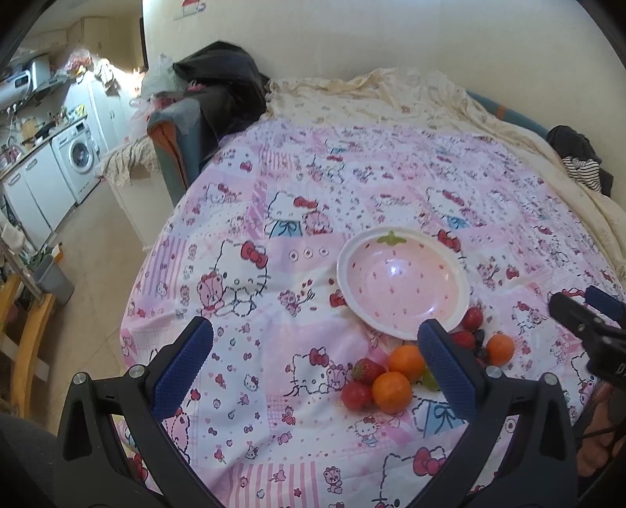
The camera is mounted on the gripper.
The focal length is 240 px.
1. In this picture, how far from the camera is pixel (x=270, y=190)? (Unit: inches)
17.9 in.
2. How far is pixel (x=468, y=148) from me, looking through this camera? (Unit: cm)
70.0 cm.
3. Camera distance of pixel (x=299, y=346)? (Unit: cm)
24.9 cm.
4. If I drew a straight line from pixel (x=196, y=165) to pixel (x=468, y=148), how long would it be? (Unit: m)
0.886 m.
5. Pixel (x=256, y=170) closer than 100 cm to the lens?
Yes.
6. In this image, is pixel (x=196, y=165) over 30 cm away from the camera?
Yes.
